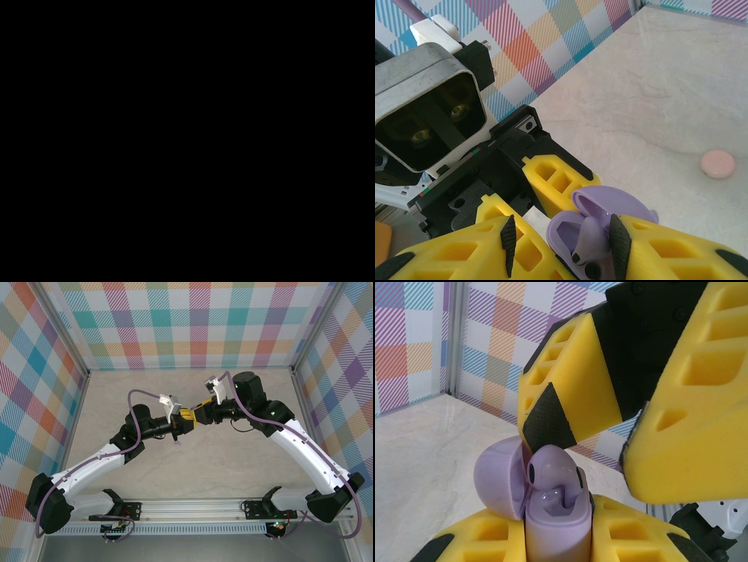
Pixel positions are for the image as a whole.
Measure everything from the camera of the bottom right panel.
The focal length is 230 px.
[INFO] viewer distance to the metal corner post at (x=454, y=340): 29.3 in
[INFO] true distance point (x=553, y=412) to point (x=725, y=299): 2.4 in
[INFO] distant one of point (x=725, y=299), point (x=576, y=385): point (x=576, y=385)
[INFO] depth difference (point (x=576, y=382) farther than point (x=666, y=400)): 1.8 in
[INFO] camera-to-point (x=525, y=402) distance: 3.5 in
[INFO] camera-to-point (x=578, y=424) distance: 3.9 in
